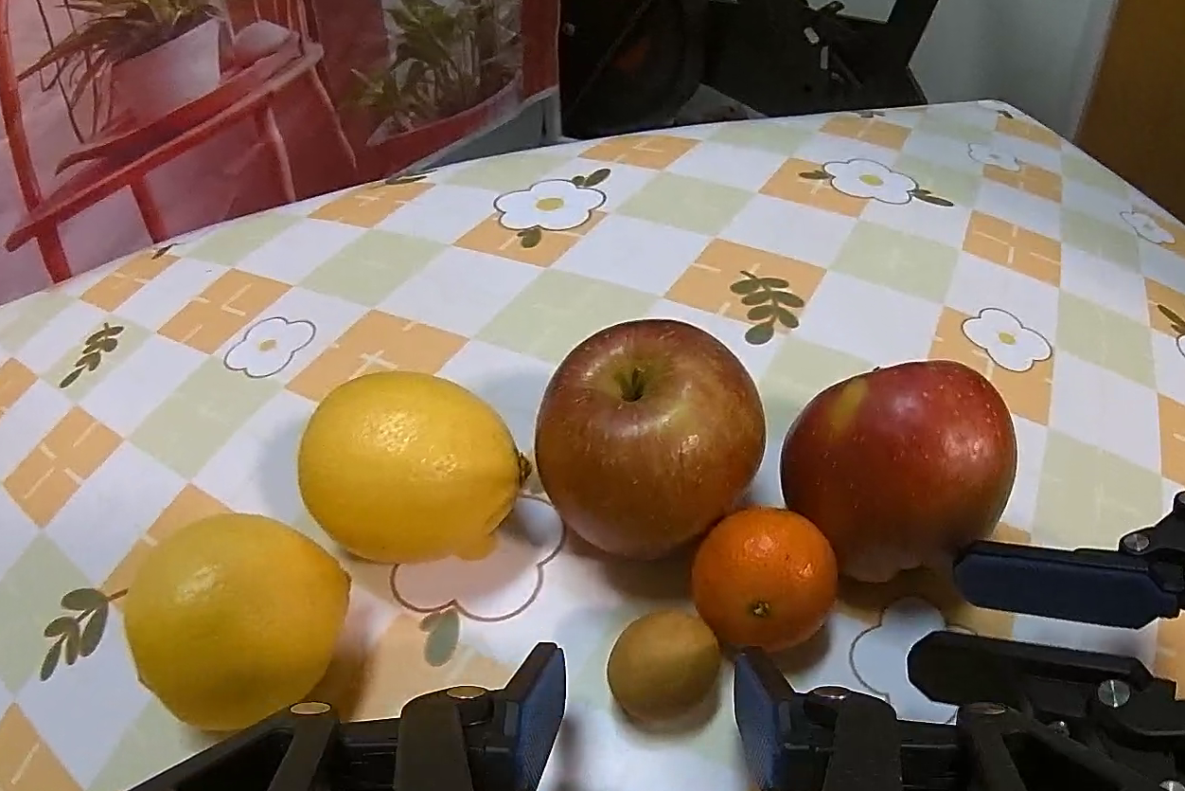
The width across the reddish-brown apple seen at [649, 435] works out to 0.062m.
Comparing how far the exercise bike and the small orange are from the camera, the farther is the exercise bike.
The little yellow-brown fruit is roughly 0.029m across.
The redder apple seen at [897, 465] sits 0.169m from the camera.
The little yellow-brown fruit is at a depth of 0.166m.
